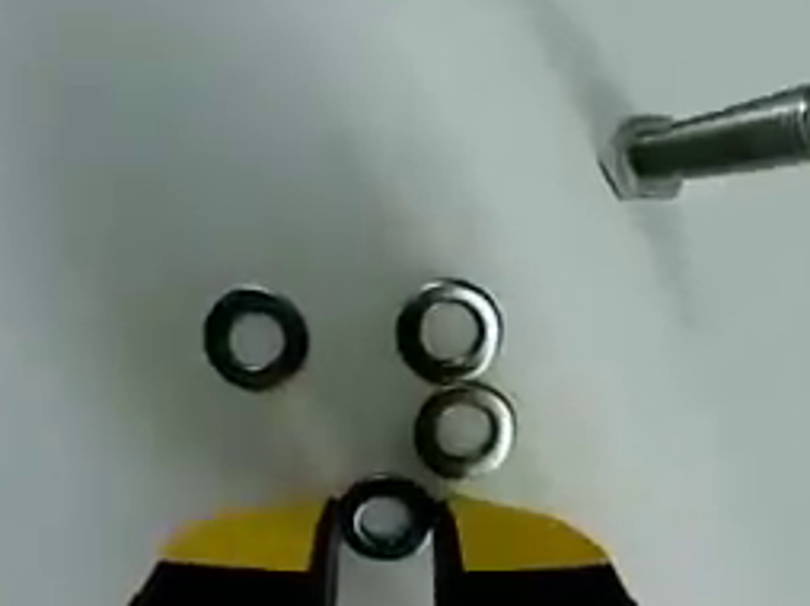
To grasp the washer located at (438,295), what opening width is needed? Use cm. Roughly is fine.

I'd put it at 2cm.

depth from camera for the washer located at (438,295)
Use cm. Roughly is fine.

Estimated at 12cm.

